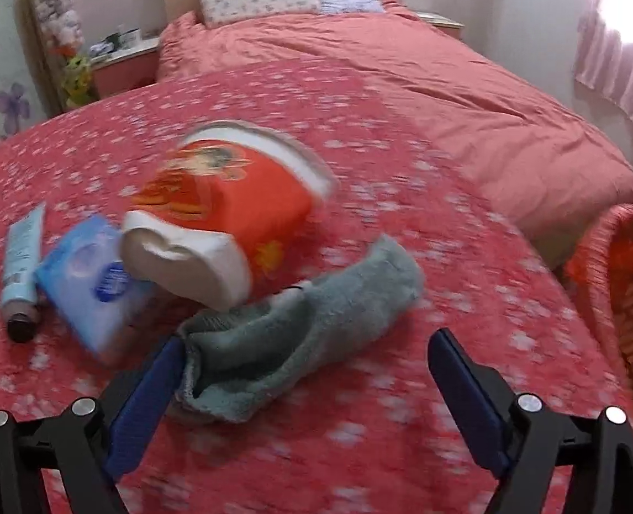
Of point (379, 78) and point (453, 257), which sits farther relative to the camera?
point (379, 78)

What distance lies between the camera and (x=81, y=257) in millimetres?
137

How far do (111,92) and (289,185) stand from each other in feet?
6.262

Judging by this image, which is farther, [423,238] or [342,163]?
[342,163]

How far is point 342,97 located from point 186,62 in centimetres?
109.1

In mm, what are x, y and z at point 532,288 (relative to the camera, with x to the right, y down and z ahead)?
(114, 18, 153)

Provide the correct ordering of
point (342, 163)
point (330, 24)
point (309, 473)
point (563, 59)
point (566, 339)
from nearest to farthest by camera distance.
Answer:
point (309, 473), point (566, 339), point (342, 163), point (330, 24), point (563, 59)

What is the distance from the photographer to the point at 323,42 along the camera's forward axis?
47.15 inches

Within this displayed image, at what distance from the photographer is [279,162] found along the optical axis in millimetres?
146

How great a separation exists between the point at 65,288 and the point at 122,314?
3.7 cm

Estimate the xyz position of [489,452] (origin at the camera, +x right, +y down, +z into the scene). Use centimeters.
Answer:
(4.1, 4.7, 6.4)

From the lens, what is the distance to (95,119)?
27.4cm

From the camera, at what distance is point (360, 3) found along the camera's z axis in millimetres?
1568

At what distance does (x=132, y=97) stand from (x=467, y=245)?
1.156 ft

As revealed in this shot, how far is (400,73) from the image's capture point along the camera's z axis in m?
0.980

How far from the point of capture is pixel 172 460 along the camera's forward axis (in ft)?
0.333

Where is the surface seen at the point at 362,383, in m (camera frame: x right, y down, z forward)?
(0.018, 0.049, 0.125)

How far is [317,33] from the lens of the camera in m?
1.295

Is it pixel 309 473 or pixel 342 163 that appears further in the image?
pixel 342 163

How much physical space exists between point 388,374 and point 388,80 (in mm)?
1015

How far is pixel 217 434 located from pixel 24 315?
0.113 m

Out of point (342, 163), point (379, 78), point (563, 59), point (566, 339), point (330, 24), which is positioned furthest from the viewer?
point (563, 59)

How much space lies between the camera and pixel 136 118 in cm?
26.7
